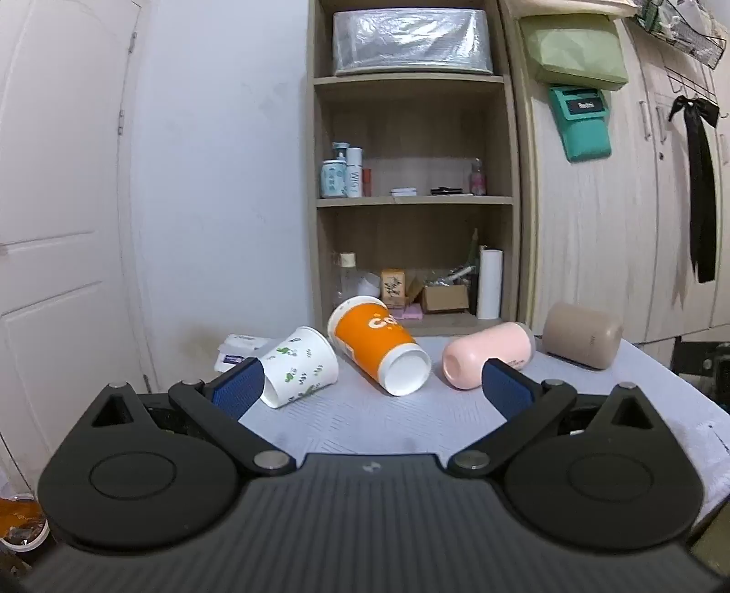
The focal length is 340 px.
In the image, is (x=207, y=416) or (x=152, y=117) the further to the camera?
(x=152, y=117)

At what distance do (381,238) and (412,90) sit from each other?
45.4 centimetres

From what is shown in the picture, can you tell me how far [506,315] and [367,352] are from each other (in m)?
0.560

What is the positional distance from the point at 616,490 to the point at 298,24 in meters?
1.390

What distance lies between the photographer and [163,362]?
4.190 ft

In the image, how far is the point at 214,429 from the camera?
67mm

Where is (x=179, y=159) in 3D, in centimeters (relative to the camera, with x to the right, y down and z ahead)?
(-72.2, -46.6, 110.0)

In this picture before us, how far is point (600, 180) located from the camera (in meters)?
0.633

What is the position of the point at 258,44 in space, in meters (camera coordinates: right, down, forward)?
(-0.412, -0.888, 0.995)

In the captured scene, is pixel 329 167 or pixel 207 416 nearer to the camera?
pixel 207 416

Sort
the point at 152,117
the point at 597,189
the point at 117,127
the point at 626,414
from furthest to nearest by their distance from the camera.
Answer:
the point at 152,117, the point at 117,127, the point at 597,189, the point at 626,414

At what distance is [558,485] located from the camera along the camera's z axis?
0.046 m

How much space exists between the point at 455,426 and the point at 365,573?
296mm

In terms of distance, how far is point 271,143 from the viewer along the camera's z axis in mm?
1076

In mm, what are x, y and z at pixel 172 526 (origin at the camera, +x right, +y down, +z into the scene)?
(-32, 40, 37)

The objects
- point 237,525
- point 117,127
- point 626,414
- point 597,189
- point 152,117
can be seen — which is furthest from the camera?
point 152,117

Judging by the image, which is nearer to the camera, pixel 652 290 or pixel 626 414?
pixel 626 414

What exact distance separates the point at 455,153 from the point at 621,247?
566 mm

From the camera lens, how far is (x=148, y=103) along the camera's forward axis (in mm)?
1046

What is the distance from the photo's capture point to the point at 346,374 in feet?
1.335

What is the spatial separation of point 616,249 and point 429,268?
1.857 feet

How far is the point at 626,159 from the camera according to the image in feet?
2.007

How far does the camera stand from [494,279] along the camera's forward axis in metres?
0.830
